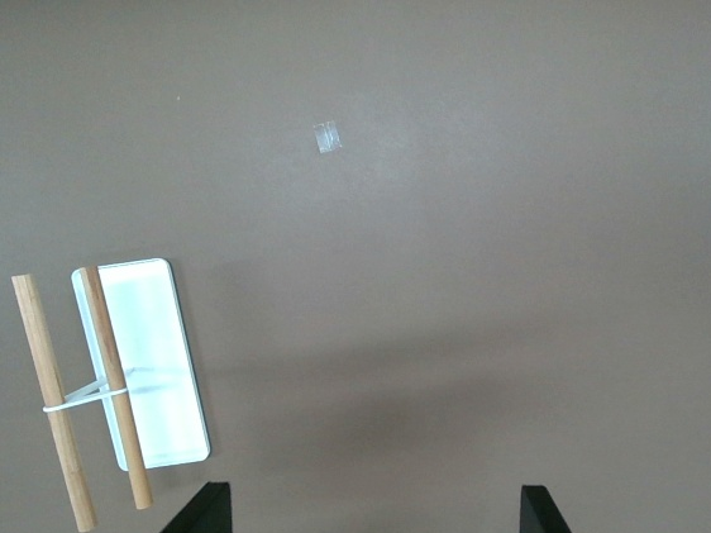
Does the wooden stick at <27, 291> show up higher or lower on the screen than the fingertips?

The wooden stick at <27, 291> is higher in the photo.

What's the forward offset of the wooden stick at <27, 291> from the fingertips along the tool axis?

Approx. 25.4 centimetres.

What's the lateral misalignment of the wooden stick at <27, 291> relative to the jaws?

Maybe 31.5 centimetres to the left.

